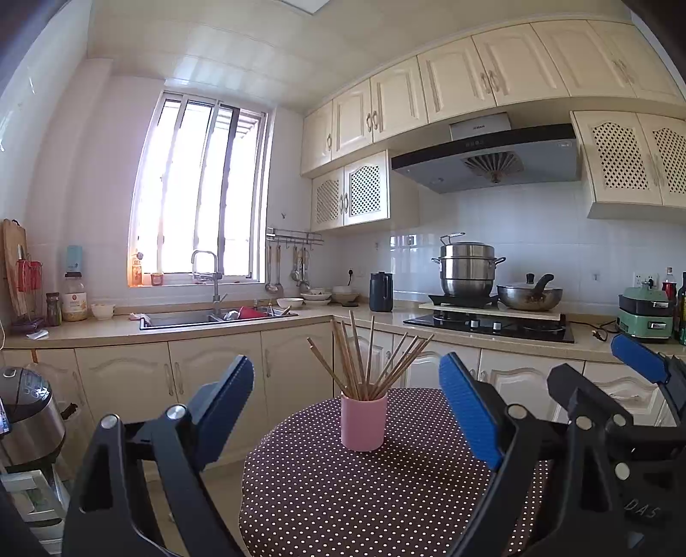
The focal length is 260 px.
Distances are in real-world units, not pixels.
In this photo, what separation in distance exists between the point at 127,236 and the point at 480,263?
6.090ft

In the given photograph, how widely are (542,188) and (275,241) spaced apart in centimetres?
174.4

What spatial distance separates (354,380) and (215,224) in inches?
60.98

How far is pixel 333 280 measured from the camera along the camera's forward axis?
7.063 ft

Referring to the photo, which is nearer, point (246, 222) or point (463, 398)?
point (463, 398)

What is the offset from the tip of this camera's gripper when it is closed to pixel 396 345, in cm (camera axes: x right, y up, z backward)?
(23.0, -23.1, -100.2)

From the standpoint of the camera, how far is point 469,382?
0.089 m

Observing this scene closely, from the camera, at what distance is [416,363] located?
3.467 ft

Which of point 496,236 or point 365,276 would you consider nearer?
point 496,236

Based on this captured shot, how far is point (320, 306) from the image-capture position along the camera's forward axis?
5.761 feet

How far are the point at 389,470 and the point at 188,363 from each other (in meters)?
0.888

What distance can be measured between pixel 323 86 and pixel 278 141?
556 millimetres

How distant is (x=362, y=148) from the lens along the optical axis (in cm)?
145.4

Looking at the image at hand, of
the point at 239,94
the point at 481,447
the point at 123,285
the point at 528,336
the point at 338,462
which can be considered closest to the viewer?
the point at 481,447

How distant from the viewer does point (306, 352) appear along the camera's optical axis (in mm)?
1304

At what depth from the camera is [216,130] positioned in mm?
1517

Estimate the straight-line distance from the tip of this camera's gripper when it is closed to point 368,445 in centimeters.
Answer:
37.6

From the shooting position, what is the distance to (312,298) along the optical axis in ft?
6.000

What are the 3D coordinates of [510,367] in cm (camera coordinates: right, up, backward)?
(58.7, -28.7, -76.2)

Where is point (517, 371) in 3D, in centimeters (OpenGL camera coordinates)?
(60.6, -30.0, -74.1)

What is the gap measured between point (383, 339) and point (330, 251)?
3.691 ft

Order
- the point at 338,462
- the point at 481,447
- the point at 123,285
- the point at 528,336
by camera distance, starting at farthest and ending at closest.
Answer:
1. the point at 123,285
2. the point at 528,336
3. the point at 338,462
4. the point at 481,447

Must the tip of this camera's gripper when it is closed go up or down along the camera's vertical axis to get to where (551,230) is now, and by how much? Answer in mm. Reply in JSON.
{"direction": "up", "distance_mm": 325}

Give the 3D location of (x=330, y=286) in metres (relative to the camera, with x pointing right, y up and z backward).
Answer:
(-0.112, -0.006, -2.130)

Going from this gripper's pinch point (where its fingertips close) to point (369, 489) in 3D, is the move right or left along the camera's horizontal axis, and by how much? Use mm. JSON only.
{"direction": "right", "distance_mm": 37}

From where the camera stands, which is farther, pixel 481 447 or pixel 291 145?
pixel 291 145

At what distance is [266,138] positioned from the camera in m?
1.748
